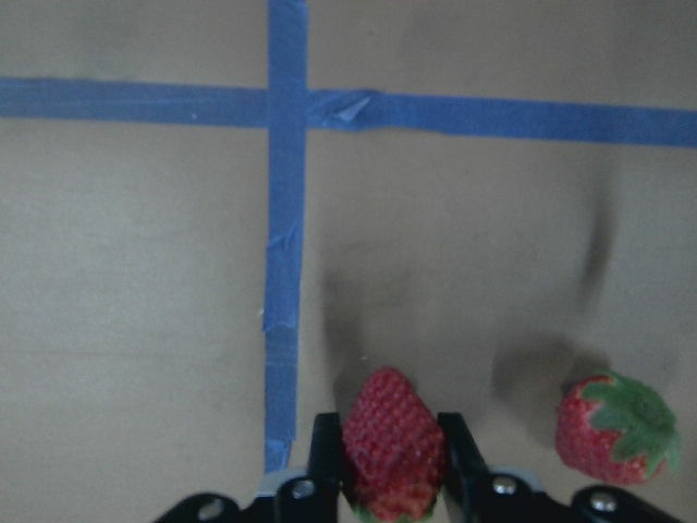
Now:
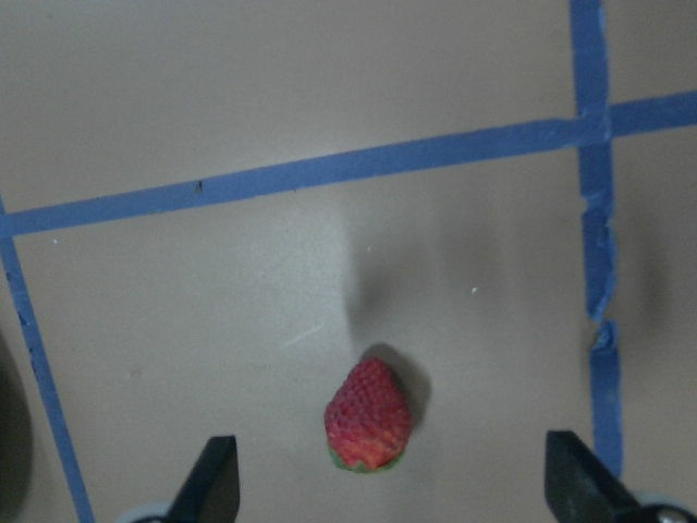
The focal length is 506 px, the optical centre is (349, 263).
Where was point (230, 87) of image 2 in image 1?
out of view
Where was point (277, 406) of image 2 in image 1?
out of view
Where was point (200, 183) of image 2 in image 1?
out of view
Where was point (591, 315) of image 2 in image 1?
out of view
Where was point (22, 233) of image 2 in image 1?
out of view
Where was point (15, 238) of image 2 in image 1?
out of view
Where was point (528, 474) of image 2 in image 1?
out of view
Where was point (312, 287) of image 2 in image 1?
out of view
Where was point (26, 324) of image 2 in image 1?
out of view
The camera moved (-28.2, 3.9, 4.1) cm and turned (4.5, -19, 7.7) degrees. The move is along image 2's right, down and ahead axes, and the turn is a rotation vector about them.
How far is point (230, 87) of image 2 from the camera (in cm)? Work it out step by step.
In image 1: out of view, so can't triangulate
Depth by eye ≈ 18.0 cm
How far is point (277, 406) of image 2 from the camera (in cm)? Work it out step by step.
In image 1: out of view, so can't triangulate
Depth by eye ≈ 20.6 cm
